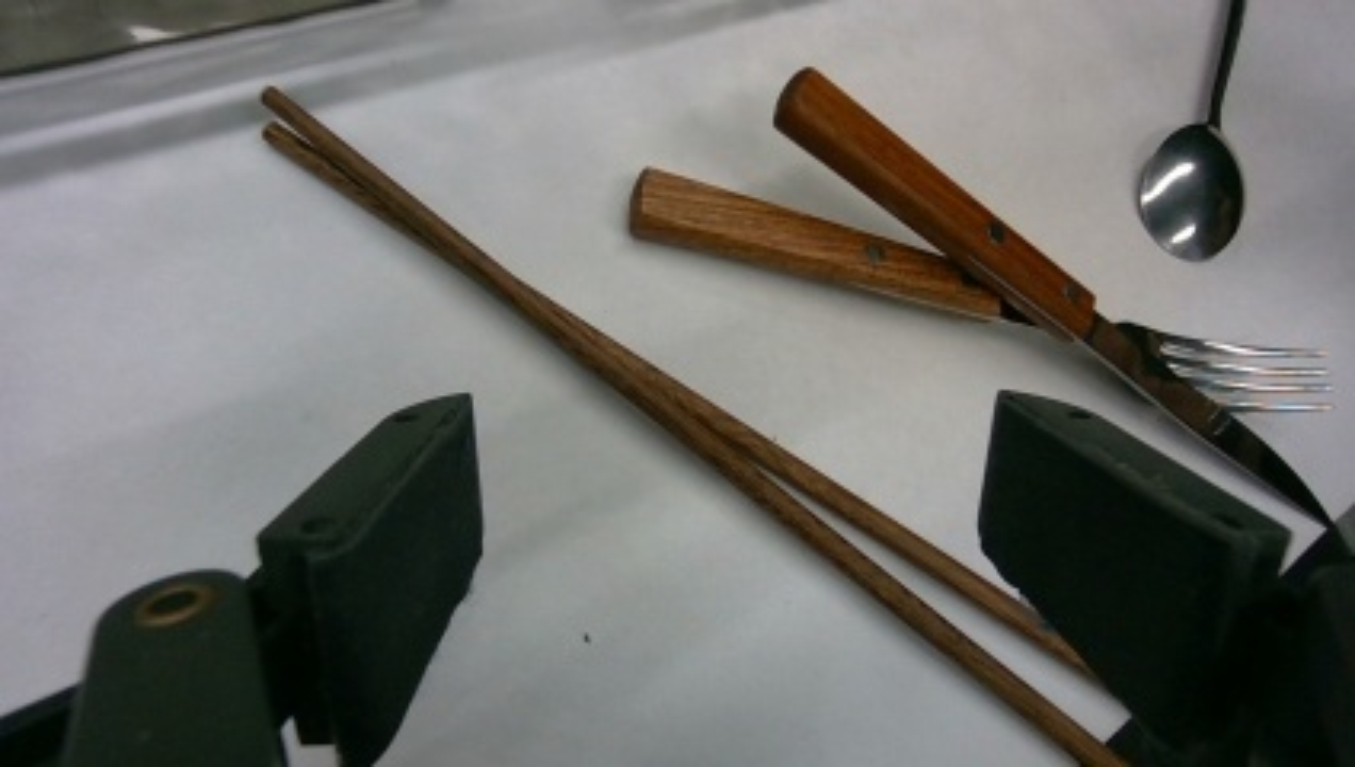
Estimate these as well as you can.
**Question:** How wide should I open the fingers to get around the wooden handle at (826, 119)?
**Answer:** Measured across, the wooden handle at (826, 119) comes to 13 millimeters.

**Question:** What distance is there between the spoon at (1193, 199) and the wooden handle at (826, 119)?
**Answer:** A straight line from the spoon at (1193, 199) to the wooden handle at (826, 119) would be 156 millimeters long.

